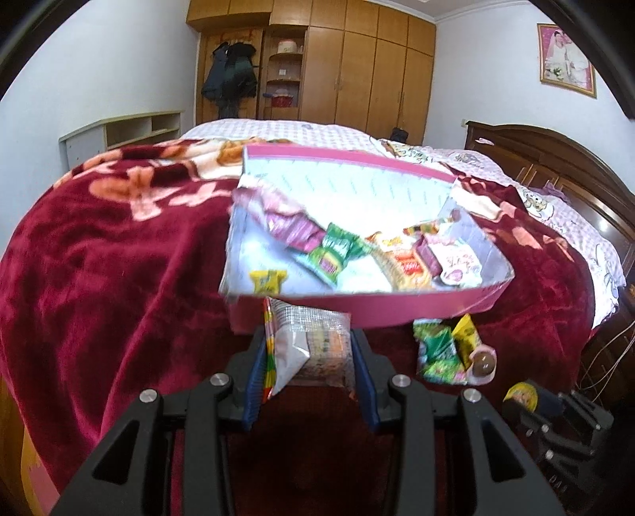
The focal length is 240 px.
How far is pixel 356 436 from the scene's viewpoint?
13.0 cm

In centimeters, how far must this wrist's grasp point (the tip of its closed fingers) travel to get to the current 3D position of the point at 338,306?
3.4

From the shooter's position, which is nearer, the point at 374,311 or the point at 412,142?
the point at 374,311

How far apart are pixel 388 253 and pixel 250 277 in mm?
130

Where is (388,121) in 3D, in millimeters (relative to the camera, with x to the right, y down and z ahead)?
(987, -1810, 2409)

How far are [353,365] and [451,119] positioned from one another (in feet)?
9.603

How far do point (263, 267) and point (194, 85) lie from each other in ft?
11.577

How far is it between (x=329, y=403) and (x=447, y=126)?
117.19 inches

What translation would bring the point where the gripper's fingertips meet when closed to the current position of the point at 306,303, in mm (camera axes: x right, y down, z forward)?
(0, -15, 18)

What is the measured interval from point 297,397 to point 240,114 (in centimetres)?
341.9

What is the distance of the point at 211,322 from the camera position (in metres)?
0.178

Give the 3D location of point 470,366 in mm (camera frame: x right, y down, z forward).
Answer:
(140, 82, 163)

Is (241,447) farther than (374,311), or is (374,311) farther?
(374,311)

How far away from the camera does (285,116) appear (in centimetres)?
251.6

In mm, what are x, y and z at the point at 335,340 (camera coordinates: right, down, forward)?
(13, 31, 107)

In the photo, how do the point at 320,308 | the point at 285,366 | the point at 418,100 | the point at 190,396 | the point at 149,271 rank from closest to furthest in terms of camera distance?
the point at 190,396
the point at 285,366
the point at 320,308
the point at 149,271
the point at 418,100

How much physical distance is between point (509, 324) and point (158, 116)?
7.003 feet

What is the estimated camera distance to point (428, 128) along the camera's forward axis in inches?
94.10

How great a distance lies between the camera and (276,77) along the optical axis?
2.390 metres

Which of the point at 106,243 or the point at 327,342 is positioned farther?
the point at 106,243

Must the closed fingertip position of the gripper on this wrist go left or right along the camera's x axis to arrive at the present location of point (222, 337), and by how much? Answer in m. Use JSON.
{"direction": "left", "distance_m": 0.064}

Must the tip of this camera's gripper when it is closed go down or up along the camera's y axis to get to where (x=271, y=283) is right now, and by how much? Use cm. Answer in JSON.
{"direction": "up", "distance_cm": 2.5}

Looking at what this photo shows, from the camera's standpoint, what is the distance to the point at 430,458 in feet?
0.138

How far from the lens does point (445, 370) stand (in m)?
0.151

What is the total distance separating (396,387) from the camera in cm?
7.1

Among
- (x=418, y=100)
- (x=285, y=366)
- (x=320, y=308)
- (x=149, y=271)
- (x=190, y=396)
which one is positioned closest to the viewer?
(x=190, y=396)

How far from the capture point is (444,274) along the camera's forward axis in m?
0.217
